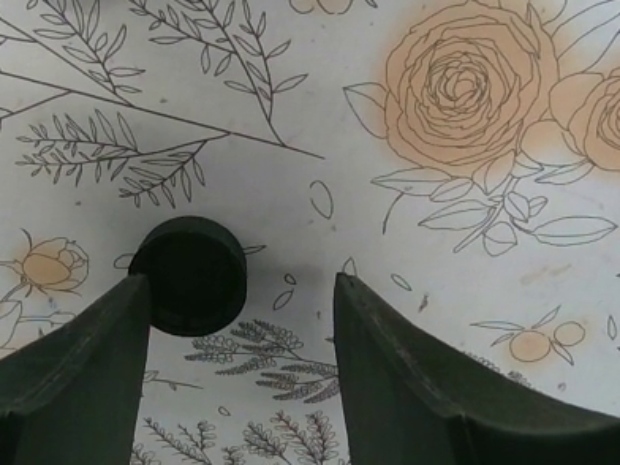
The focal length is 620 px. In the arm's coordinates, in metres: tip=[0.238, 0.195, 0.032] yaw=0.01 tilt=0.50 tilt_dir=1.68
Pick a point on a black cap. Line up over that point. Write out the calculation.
Black cap: at (192, 258)
Going straight down, the gripper lands at: (244, 269)
Offset right in the picture ~ -0.014 m
Offset up in the picture ~ 0.002 m
Picture right, in the arm's axes = (cos(yaw), sin(yaw)) = (cos(0.01), sin(0.01)) = (1.000, 0.010)
Picture up, in the arm's axes = (-sin(yaw), cos(yaw)) = (-0.010, 1.000)
Move = offset right * picture right + offset up * picture up = -0.014 * (1.000, 0.010) + 0.002 * (-0.010, 1.000) = (-0.014, 0.002) m
New position = tip + move = (0.238, 0.195) + (-0.014, 0.002) = (0.224, 0.197) m
Distance to move = sqrt((-0.014)**2 + 0.002**2) = 0.014 m
Lined up before moving (within 0.02 m)? 0.014 < 0.02, so yes
